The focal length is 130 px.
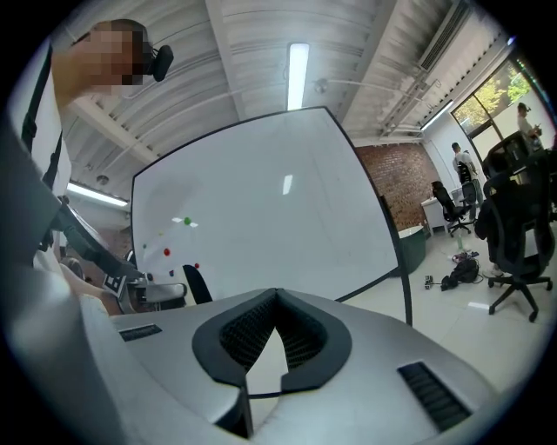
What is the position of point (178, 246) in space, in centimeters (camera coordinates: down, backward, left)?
(11.5, -47.4, 41.6)

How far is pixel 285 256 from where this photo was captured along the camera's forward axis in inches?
18.25

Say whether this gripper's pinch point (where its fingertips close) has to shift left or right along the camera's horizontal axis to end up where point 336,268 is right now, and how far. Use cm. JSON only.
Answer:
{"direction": "right", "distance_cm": 22.9}

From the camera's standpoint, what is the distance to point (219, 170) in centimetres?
53.5

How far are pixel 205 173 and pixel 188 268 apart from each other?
0.470m

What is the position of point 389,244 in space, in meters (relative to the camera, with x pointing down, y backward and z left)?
(0.110, -0.460, -0.485)

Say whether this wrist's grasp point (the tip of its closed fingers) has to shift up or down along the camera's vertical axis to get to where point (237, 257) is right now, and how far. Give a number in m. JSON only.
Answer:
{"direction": "down", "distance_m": 0.090}

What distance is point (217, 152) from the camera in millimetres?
554

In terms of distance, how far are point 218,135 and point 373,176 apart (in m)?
3.112

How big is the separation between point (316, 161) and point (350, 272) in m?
0.481

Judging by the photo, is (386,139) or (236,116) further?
(386,139)

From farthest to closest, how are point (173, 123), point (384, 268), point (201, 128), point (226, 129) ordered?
point (201, 128), point (173, 123), point (226, 129), point (384, 268)

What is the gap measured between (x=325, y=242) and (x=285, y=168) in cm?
33.8

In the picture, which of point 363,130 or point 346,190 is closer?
point 346,190

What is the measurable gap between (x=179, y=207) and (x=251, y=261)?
40.1 cm

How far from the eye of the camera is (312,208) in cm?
49.6

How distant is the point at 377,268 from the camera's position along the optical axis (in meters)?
0.444

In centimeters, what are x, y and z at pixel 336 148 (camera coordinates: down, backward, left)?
(-33.6, -54.3, -27.9)

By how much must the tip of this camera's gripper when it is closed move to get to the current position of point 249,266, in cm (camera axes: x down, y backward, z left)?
(11.9, -35.1, 9.5)

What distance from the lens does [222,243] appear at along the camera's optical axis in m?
0.475

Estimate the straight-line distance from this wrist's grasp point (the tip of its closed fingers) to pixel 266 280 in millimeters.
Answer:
381

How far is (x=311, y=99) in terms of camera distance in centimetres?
162.6

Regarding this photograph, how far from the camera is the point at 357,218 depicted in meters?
0.486

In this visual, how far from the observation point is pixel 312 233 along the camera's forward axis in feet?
1.572

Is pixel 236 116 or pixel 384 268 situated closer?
pixel 384 268

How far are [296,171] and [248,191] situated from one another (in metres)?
0.214

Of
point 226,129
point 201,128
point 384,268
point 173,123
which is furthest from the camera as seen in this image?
point 201,128
